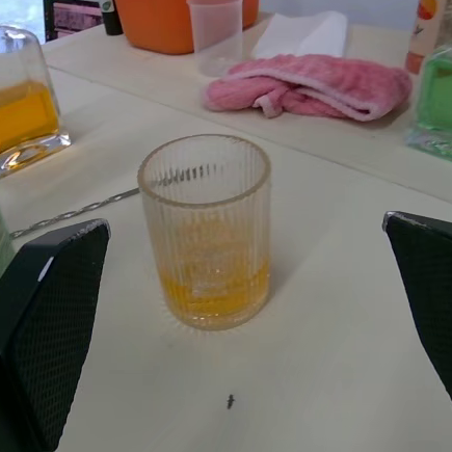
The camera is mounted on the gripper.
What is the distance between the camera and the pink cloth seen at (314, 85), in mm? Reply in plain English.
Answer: Relative to the camera, the pink cloth seen at (314, 85) sits at a depth of 423 mm.
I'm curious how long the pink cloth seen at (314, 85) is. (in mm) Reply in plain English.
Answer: Physically, the pink cloth seen at (314, 85) is about 211 mm in length.
